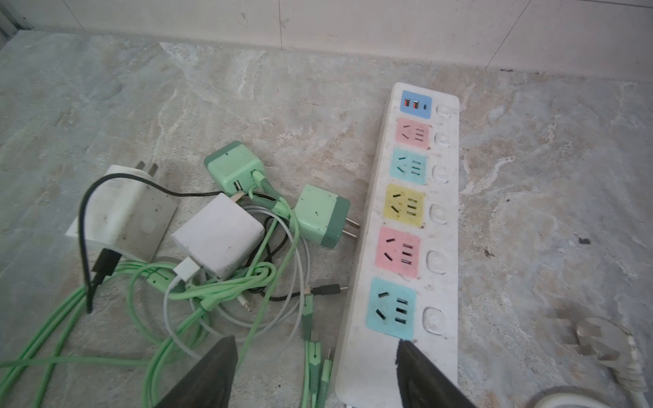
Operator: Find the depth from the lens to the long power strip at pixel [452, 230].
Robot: Estimated at 19.5 cm.
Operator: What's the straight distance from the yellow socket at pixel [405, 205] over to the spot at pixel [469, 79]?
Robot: Just about 26.2 cm.
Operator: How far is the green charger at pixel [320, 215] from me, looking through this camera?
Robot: About 19.4 cm from the camera.
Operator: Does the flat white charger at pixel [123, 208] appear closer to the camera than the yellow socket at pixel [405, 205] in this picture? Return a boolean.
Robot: true
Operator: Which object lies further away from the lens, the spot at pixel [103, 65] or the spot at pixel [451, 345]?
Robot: Looks like the spot at pixel [103, 65].
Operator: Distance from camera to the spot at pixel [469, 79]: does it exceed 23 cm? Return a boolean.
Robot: true
